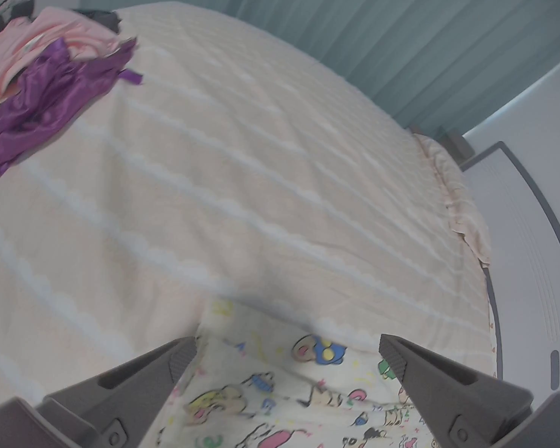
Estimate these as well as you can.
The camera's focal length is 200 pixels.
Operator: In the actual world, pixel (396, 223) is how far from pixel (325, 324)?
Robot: 27.3 centimetres
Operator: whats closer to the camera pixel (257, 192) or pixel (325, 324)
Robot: pixel (325, 324)
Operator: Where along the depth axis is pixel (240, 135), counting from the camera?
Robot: Roughly 26.2 centimetres.
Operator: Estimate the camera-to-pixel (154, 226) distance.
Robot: The camera is 15.8 centimetres from pixel (154, 226).
